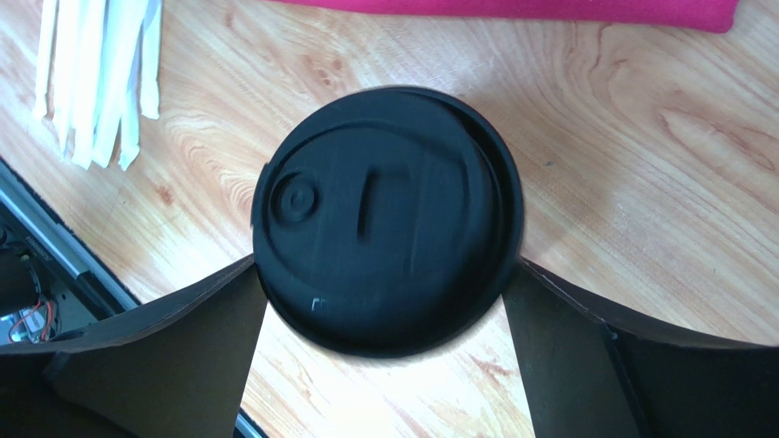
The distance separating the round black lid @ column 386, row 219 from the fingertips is 4 cm.
